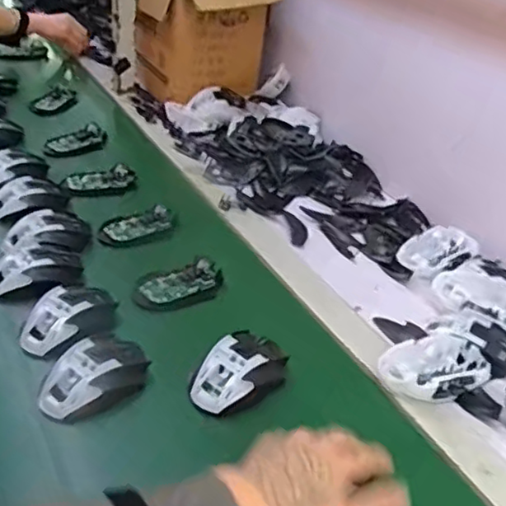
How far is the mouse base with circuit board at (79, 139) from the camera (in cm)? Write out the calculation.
Edge pixels: (43, 153), (106, 132)
Actual span ~ 11.8 cm
Span in the image = sqrt((106 - 43)**2 + (153 - 132)**2) = 66 px
Focal length ~ 650 px
Distance from the camera = focal length * actual span / span in the image = 650 * 11.8 / 66 = 116.2 cm
